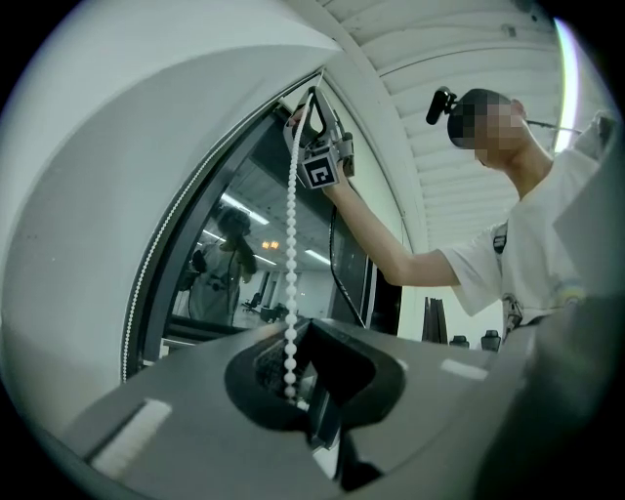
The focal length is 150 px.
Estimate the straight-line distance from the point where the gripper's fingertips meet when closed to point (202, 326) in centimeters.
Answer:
22.5

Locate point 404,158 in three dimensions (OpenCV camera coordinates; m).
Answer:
(0.786, -0.762, 1.009)

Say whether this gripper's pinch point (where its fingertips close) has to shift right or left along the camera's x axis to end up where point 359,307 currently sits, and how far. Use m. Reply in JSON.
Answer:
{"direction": "right", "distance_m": 0.217}

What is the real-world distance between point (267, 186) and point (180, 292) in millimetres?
271

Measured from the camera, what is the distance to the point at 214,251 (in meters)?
0.226

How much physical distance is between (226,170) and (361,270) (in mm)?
644

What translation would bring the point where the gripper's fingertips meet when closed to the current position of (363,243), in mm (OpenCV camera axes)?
(104, -64, 197)

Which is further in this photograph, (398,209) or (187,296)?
(398,209)

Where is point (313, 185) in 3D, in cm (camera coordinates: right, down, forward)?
(0.4, -11.5, 25.3)

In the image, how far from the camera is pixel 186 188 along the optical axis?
182 mm

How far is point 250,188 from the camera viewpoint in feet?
0.941

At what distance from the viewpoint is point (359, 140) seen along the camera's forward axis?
79.0 cm

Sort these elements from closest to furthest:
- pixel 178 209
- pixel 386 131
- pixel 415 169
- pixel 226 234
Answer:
pixel 178 209 < pixel 226 234 < pixel 386 131 < pixel 415 169

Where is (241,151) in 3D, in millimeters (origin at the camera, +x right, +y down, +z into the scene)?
(-153, -213, 271)

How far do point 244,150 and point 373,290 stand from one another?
75.1cm

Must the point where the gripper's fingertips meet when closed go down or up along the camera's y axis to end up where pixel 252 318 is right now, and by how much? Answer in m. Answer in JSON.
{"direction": "down", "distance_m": 0.086}

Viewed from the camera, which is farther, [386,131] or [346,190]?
[386,131]

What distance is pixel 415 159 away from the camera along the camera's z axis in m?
1.146

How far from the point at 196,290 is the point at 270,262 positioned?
0.149 meters

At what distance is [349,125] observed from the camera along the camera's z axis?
695 millimetres

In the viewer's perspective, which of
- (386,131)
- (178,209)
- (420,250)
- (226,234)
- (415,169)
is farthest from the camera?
(420,250)

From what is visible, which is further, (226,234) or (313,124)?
(313,124)

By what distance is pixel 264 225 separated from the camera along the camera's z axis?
302 millimetres

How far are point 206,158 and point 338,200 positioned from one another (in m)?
0.263

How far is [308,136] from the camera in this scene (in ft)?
0.806

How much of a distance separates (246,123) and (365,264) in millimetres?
717

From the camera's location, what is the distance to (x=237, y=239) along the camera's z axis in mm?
260
